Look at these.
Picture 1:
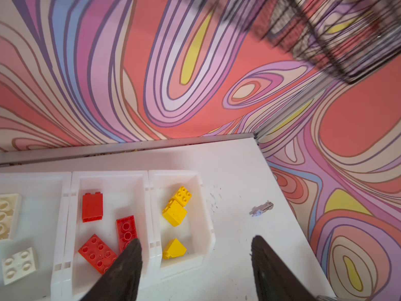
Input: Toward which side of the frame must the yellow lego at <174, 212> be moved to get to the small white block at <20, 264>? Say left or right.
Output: Left
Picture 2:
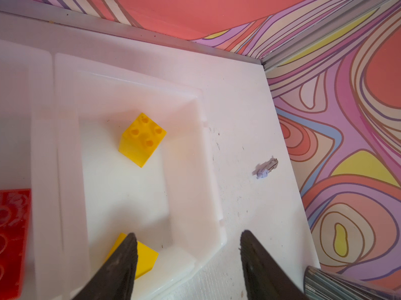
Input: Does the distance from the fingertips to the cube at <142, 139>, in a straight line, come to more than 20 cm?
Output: No
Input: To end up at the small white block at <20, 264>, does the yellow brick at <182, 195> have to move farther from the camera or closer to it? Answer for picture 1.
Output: Closer
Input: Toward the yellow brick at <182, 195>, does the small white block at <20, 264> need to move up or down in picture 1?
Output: Up
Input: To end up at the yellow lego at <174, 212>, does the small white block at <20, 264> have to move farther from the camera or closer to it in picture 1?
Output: Farther
